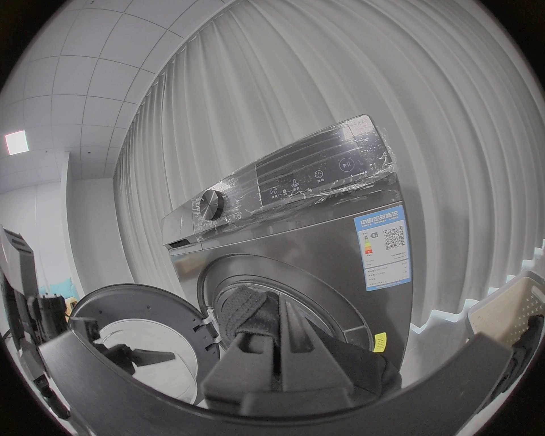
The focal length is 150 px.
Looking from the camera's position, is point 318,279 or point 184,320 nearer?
point 318,279

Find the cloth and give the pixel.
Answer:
(245, 312)

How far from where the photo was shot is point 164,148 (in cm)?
103.0

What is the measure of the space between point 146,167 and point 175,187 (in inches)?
31.20

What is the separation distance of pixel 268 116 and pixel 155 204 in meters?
1.319

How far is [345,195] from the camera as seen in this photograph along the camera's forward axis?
0.588 ft

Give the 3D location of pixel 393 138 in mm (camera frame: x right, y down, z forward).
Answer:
(473, -314, 436)

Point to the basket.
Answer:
(511,306)

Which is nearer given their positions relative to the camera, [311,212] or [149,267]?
[311,212]

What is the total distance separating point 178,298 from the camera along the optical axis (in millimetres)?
334

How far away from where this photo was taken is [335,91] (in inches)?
19.78

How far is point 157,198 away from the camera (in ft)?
3.871

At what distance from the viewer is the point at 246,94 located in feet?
2.339

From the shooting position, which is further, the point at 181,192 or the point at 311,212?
the point at 181,192

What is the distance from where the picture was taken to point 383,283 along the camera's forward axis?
0.170 metres

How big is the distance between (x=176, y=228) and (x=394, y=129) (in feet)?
2.711

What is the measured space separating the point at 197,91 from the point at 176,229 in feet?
3.787

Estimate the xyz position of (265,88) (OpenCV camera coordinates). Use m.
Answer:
(-0.045, -0.737, 0.670)

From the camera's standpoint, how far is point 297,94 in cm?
59.5
